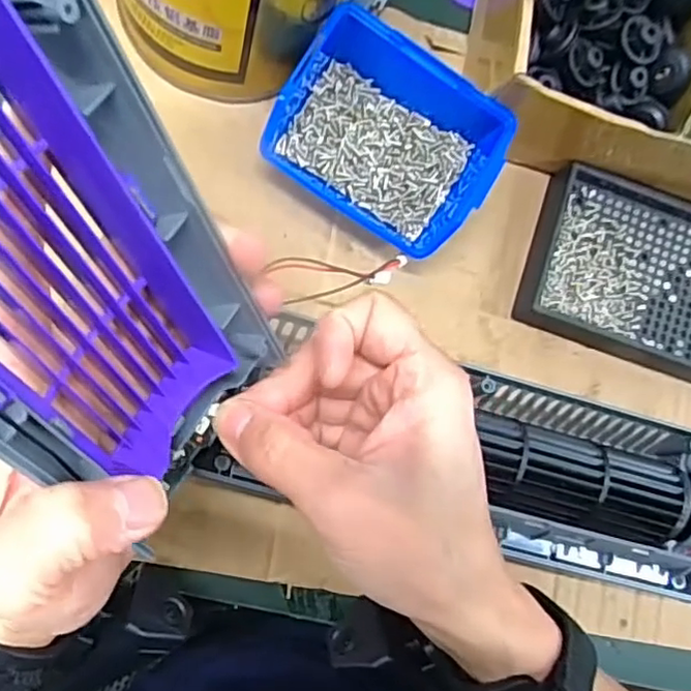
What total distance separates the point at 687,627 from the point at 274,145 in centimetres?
36.1

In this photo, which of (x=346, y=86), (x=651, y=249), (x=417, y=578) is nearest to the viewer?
(x=417, y=578)

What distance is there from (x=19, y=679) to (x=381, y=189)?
29.0cm

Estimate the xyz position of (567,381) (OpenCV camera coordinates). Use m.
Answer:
(0.127, 0.022, 0.403)

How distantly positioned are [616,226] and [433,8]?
16.5 cm

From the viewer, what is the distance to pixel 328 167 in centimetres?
36.6

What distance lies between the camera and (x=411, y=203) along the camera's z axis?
37.5 centimetres

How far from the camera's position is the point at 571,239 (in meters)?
0.395

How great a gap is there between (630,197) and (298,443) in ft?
0.939

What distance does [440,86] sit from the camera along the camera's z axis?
35.7 centimetres

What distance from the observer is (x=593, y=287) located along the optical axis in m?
0.394

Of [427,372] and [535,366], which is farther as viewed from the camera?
[535,366]

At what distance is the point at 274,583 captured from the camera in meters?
0.339

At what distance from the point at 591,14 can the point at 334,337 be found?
236mm

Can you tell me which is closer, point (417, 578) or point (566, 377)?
point (417, 578)

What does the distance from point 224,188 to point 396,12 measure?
0.147m

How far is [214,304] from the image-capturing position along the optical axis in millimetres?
210

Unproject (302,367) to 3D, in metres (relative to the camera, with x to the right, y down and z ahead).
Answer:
(-0.017, 0.009, 0.241)

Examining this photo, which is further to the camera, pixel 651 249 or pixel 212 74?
pixel 651 249

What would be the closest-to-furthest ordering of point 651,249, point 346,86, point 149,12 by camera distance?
point 149,12 → point 346,86 → point 651,249

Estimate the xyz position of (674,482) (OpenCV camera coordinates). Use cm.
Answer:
(16.2, 7.0, 34.6)

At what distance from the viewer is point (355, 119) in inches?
14.72

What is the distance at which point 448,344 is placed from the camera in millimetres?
387
